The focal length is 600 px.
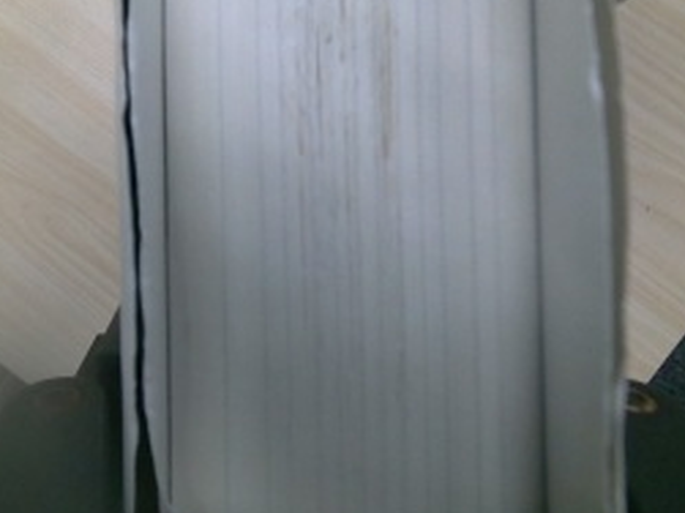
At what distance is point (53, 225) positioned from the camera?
0.916 feet

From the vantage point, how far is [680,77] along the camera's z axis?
0.311 metres

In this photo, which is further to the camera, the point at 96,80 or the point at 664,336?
the point at 664,336

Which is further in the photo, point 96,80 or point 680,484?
point 96,80

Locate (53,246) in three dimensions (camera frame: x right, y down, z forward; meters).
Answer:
(-0.144, -0.005, 0.279)

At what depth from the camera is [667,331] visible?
310 millimetres

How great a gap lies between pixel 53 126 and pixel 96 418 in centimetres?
25.6

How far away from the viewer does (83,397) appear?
7.0 centimetres

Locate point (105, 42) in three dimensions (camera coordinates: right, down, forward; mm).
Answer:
(-118, -107, 282)

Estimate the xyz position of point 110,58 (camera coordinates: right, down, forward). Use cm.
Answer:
(-11.5, -9.9, 28.2)

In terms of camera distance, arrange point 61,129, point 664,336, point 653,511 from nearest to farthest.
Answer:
point 653,511, point 61,129, point 664,336

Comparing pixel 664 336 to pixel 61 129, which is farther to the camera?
pixel 664 336

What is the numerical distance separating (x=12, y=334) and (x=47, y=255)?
44mm

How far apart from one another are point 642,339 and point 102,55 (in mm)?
298

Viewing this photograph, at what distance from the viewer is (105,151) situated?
0.282 m

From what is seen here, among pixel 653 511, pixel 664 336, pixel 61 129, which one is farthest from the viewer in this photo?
pixel 664 336

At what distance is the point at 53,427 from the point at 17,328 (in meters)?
0.248

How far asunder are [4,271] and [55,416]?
9.83 inches

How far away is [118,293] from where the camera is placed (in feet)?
0.929

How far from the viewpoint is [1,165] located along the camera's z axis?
27.7cm

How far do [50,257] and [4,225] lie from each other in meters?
0.029

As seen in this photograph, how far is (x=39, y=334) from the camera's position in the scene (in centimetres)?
27.7

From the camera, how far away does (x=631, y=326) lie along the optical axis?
0.309 m
